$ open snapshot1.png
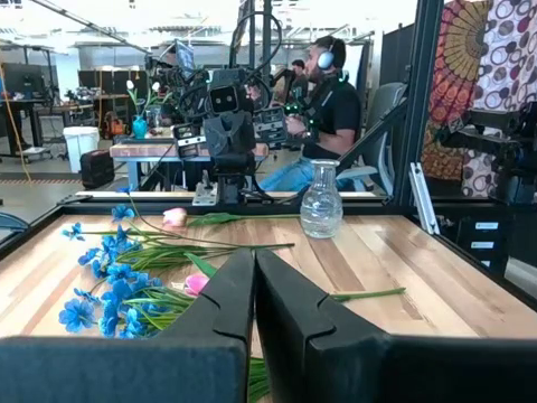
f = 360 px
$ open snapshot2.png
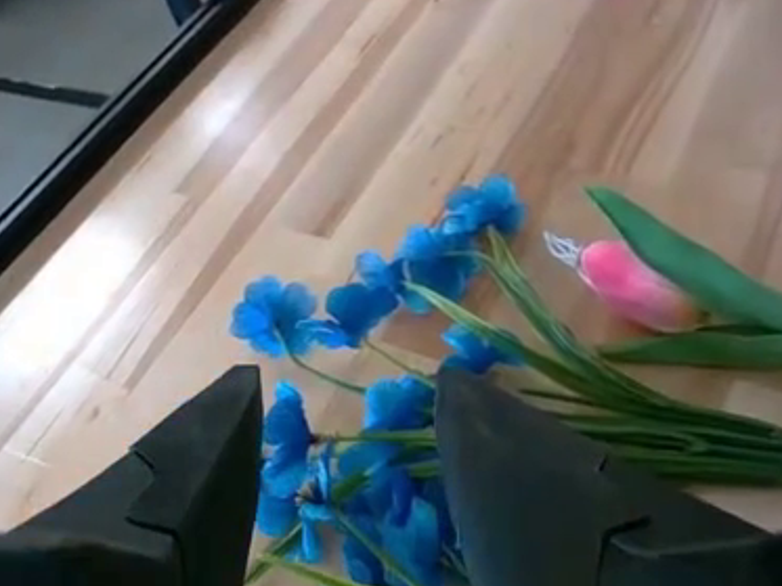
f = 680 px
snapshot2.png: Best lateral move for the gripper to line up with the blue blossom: left.
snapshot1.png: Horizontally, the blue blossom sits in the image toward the left.
